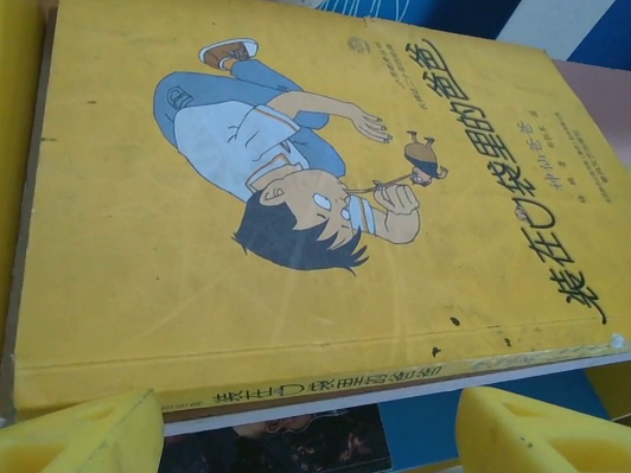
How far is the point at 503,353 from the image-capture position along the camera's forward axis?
125 mm

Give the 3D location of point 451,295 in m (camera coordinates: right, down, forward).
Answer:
(0.038, 0.016, 0.130)

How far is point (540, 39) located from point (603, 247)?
49.8cm

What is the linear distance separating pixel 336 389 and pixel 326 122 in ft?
0.275

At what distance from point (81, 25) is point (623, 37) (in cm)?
67.2

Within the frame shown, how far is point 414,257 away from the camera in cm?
13.4

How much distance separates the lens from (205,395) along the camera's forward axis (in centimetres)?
10.0

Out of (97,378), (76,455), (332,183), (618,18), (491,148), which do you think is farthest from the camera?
(618,18)

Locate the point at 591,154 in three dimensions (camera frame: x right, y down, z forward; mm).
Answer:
(112, -33, 191)

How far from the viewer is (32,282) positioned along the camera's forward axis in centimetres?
9.8

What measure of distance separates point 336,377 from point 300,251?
3.3 centimetres

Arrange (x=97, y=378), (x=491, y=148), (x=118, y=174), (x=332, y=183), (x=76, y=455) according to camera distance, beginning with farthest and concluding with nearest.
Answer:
(x=491, y=148)
(x=332, y=183)
(x=118, y=174)
(x=97, y=378)
(x=76, y=455)

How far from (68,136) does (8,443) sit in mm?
78

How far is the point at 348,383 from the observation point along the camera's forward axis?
0.115 m

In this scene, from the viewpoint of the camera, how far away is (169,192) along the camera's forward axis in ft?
0.392

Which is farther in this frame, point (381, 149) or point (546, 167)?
point (546, 167)

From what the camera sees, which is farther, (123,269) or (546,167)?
(546,167)

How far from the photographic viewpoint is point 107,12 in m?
0.150

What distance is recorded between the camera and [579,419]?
0.076 meters

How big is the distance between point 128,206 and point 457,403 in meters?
0.390

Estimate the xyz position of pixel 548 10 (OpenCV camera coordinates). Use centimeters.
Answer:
(26.3, -25.6, 53.1)

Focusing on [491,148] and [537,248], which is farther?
[491,148]

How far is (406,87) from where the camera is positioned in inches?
7.04
